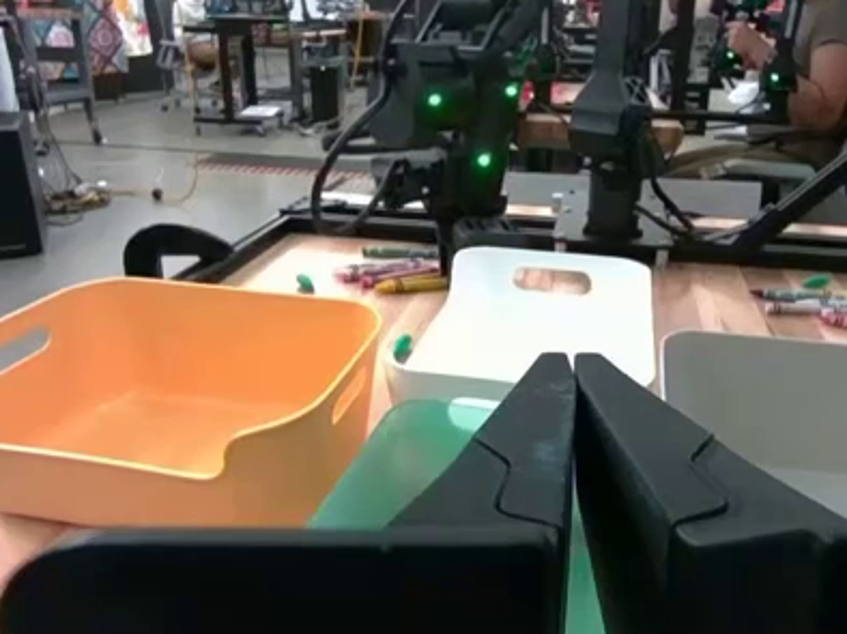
Would the gripper still be short of the orange bin at <151, 402> after advancing 100 mm in the direction it points? (yes/no)
Yes

Left of the end effector or right of it, where's the orange bin at <151, 402>?
Left

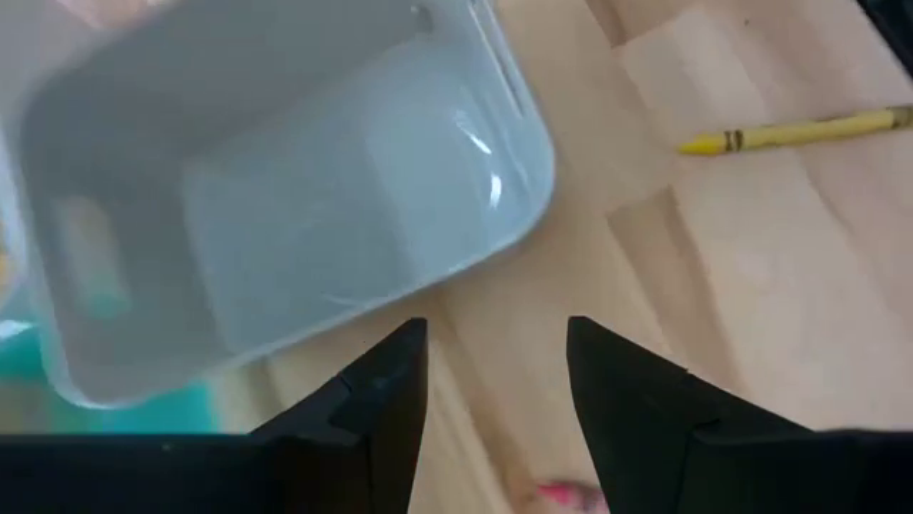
Would the gripper still be short of the yellow crayon at <876, 122> after advancing 200 mm in the direction it points? (yes/no)
No

Left of the end effector or right of it, where's the yellow crayon at <876, 122>?
Right

